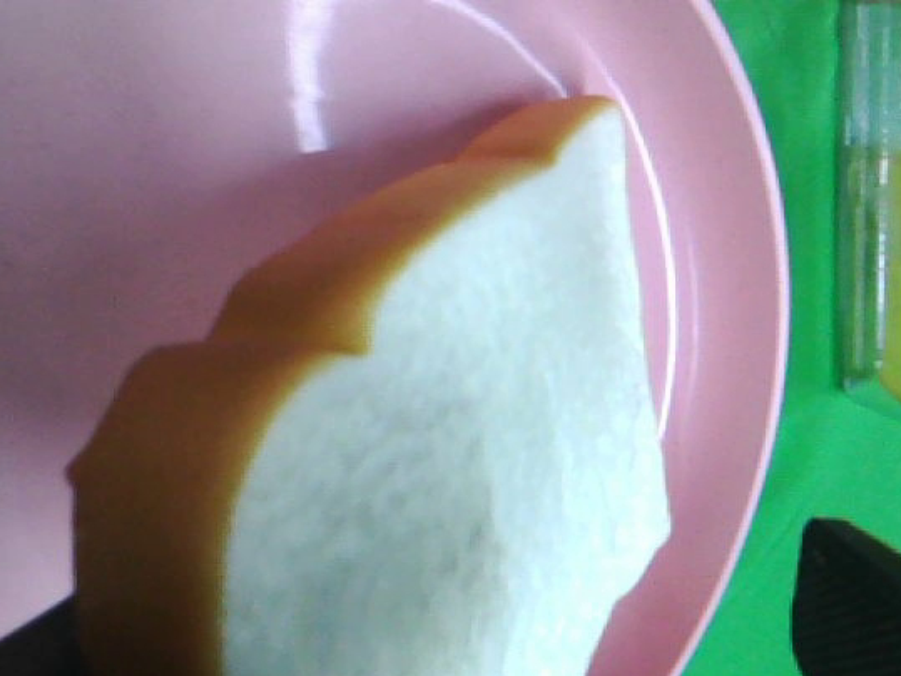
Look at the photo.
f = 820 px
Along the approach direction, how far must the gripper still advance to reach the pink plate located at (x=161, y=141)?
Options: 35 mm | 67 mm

35 mm

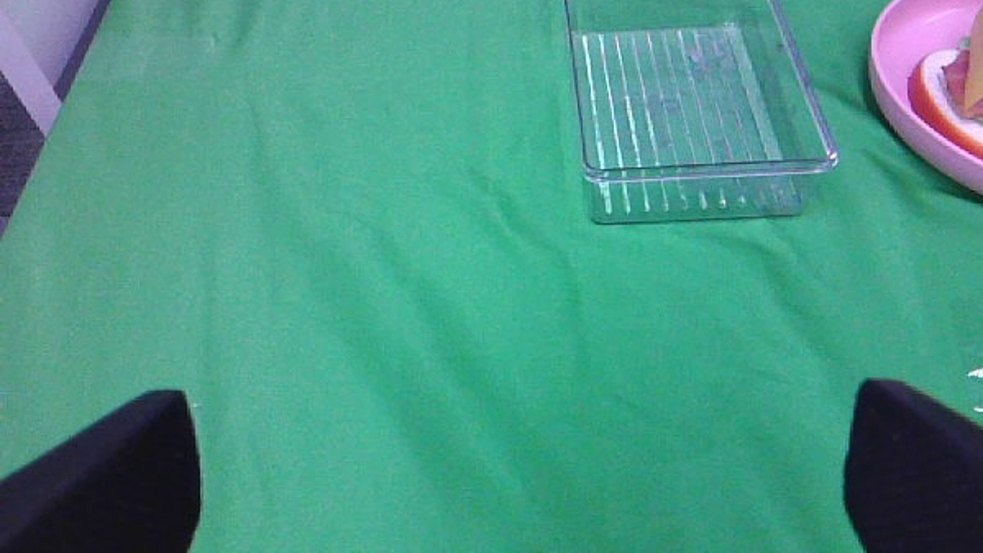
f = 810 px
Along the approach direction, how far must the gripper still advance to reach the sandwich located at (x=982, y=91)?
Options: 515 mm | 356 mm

356 mm

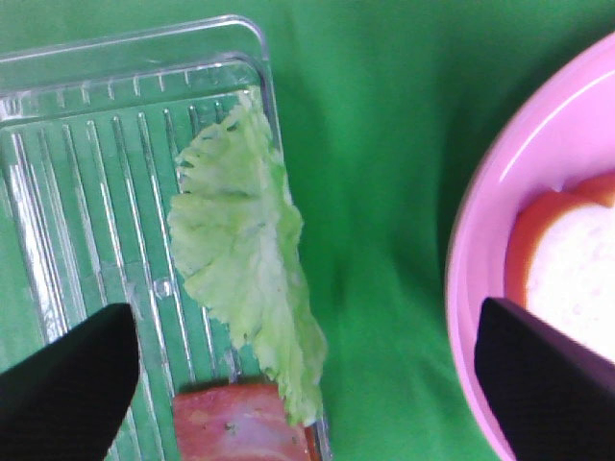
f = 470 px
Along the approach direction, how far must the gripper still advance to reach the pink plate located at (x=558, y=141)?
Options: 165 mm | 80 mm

80 mm

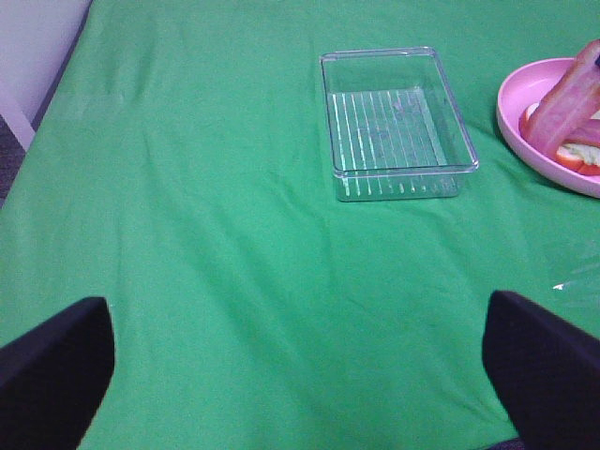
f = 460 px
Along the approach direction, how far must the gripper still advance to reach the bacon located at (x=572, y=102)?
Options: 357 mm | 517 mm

357 mm

